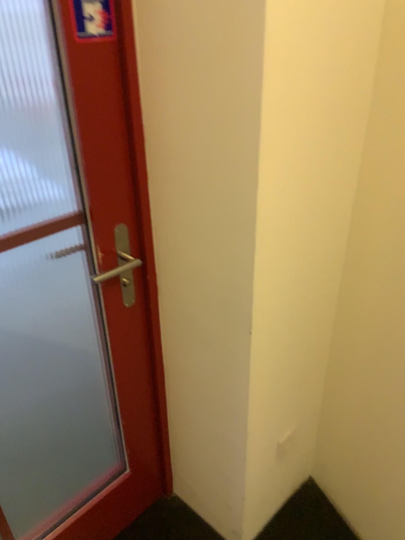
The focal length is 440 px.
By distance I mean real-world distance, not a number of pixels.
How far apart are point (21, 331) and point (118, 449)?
3.35 feet

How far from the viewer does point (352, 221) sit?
3.69 ft

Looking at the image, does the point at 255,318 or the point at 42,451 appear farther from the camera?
the point at 42,451

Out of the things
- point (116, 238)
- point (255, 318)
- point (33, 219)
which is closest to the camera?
point (255, 318)

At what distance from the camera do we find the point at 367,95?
975 mm

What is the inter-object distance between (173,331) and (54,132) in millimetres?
981

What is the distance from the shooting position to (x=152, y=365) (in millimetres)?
1300

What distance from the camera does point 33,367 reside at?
2.18 meters

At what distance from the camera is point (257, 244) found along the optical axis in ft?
2.88

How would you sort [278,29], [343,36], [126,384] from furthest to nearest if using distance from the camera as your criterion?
1. [126,384]
2. [343,36]
3. [278,29]

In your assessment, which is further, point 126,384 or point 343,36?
point 126,384

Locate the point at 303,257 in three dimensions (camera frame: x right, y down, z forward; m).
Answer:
(0.24, -0.02, 1.04)

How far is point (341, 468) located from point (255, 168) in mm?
1106

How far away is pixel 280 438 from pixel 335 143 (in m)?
0.89

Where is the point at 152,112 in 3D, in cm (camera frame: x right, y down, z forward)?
(-10, -32, 93)

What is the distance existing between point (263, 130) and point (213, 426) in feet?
2.73

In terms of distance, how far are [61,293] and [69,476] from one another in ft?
2.72

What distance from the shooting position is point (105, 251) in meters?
1.03

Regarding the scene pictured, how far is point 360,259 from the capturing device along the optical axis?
1135 millimetres

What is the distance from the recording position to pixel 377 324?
3.70 feet

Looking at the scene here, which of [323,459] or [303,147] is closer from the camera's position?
[303,147]

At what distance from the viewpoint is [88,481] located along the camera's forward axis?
1655mm

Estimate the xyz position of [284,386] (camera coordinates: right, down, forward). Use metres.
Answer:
(0.23, 0.34, 1.23)
